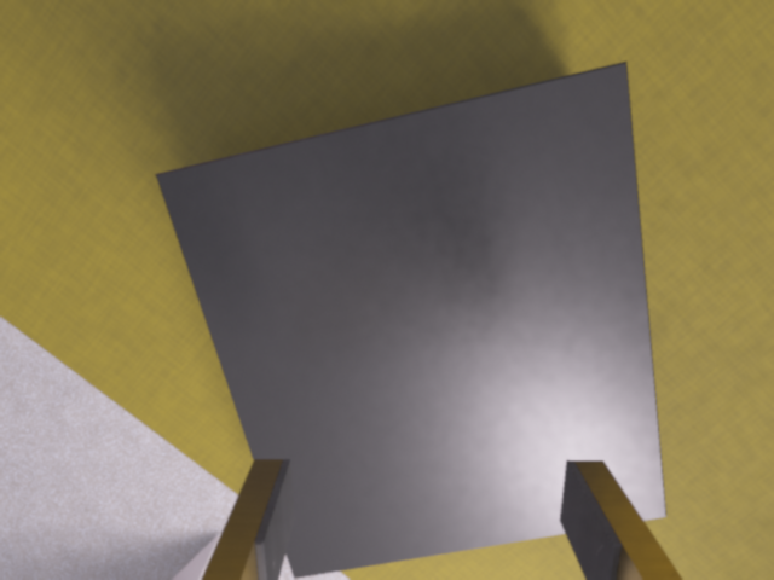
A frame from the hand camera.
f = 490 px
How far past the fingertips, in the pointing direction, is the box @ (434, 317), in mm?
62 mm
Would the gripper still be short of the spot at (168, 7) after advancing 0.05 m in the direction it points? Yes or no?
Yes
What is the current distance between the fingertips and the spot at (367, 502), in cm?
8.5 cm
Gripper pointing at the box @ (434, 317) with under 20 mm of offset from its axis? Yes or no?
No
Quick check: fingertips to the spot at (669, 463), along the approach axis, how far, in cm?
11.7 cm
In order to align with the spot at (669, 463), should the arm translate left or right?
Right
